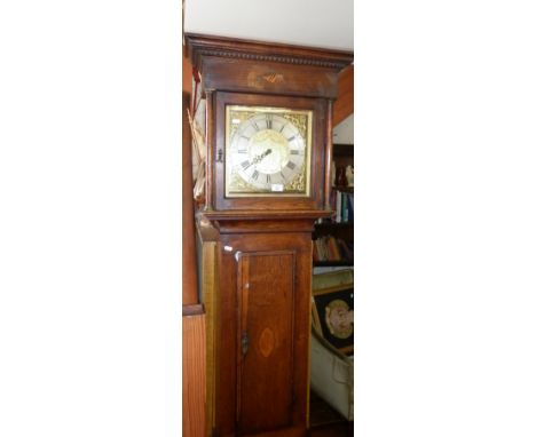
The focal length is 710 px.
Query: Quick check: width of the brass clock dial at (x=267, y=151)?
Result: 28 centimeters
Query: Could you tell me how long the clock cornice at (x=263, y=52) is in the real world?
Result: 52 centimeters
